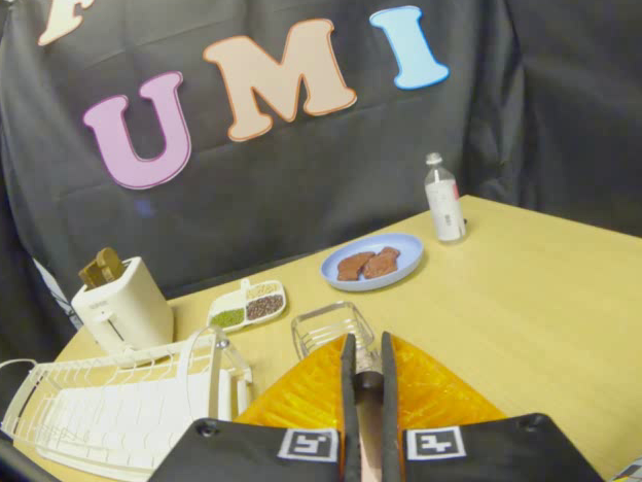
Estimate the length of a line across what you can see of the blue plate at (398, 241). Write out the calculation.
Actual size ≈ 20.7 cm
Opposite edges: (325, 279), (422, 246)
Apparent size = √((422 - 325)² + (279 - 246)²) = 102 px
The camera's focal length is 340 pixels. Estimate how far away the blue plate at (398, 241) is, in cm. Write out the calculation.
Depth = focal length × actual size / apparent size = 340 × 20.7 / 102 = 69.0 cm
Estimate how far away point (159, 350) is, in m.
0.382
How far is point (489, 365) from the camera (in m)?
0.319
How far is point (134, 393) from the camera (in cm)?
31.7
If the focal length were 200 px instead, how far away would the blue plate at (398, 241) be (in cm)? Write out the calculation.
Depth = focal length × actual size / apparent size = 200 × 20.7 / 102 = 40.6 cm
